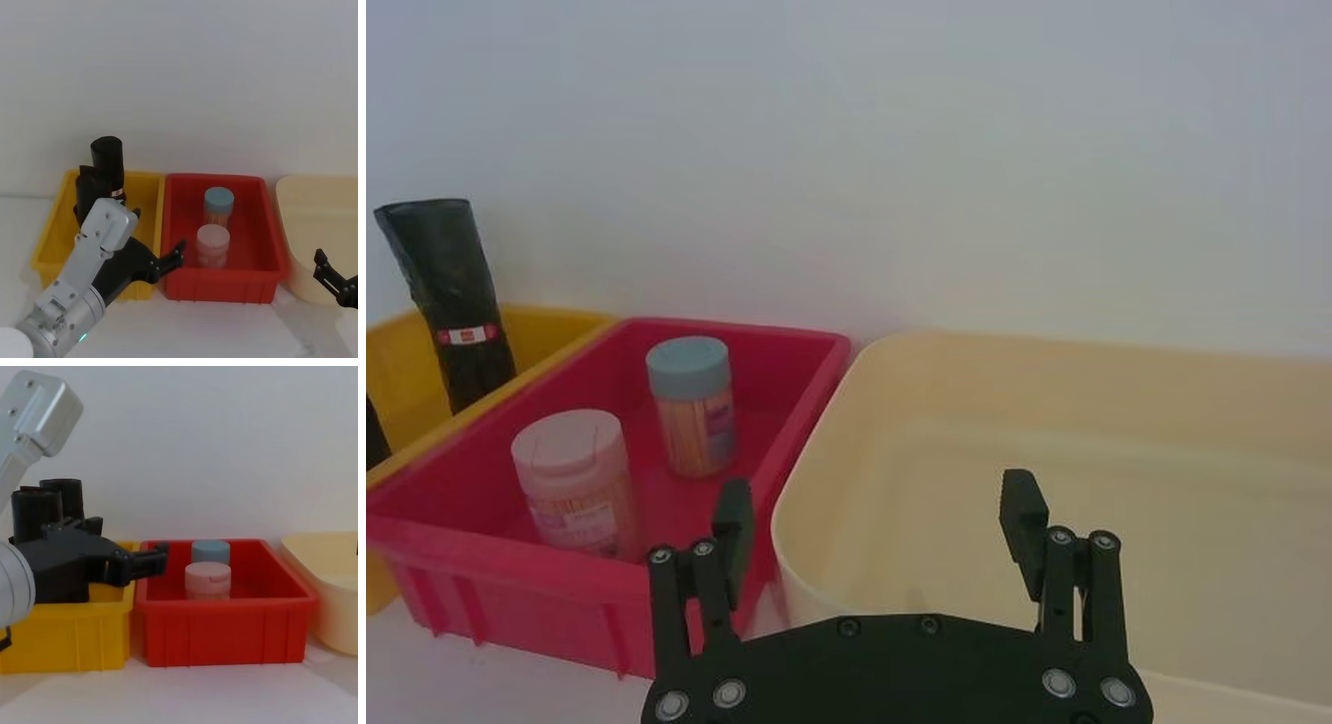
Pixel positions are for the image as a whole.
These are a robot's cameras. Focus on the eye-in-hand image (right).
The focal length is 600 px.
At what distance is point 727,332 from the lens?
0.42 metres

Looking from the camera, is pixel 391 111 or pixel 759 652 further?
pixel 391 111

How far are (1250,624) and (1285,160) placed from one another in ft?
0.76

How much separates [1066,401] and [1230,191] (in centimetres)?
15.2

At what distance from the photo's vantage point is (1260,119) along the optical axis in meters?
0.30

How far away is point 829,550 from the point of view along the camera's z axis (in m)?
0.31

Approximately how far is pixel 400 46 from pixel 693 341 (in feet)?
0.98

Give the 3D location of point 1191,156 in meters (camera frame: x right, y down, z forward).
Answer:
(0.184, -0.112, 0.318)

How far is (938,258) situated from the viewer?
386 mm

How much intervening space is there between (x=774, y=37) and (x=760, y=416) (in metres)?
0.24

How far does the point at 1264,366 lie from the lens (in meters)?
0.35

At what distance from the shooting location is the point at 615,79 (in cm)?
38.3

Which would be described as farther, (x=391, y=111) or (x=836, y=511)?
(x=391, y=111)

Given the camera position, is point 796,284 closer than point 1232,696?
No

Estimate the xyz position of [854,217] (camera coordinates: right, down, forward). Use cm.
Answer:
(0.2, -9.5, 38.7)

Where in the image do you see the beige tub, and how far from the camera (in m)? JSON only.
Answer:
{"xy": [876, 511], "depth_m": 0.343}

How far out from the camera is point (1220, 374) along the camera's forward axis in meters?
0.36

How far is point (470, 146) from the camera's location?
1.400ft
